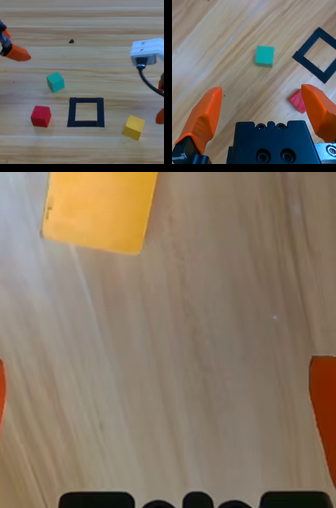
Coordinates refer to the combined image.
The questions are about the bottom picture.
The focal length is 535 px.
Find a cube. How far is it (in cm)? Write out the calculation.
Pixel: (101, 191)
Opposite edges: (48, 182), (152, 201)
Span in pixels = sqrt((152 - 48)**2 + (201 - 182)**2) = 106 px
Physical span ~ 3.8 cm
Distance = focal length * physical span / span in pixels = 535 * 3.8 / 106 = 19.2 cm
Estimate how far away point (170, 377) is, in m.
0.263
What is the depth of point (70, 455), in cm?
27.6
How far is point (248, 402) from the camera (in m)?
0.270
